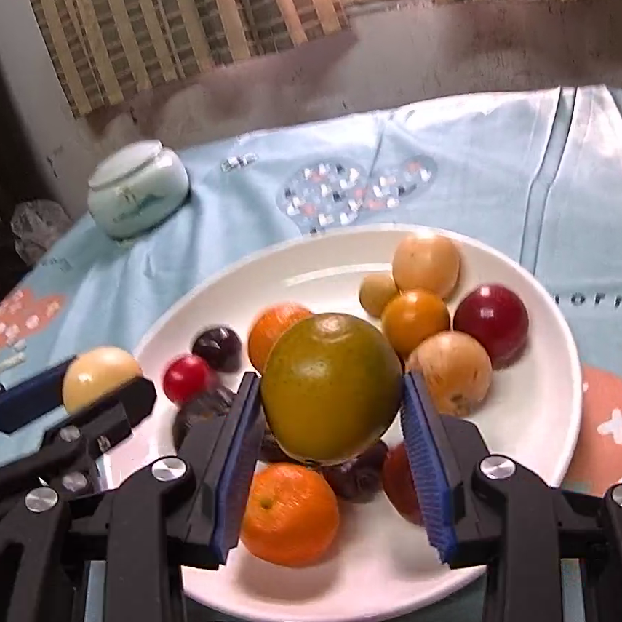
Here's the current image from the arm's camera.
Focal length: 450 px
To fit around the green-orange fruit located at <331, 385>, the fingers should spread 3.6 centimeters.
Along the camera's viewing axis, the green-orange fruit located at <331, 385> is 10.4 centimeters out.
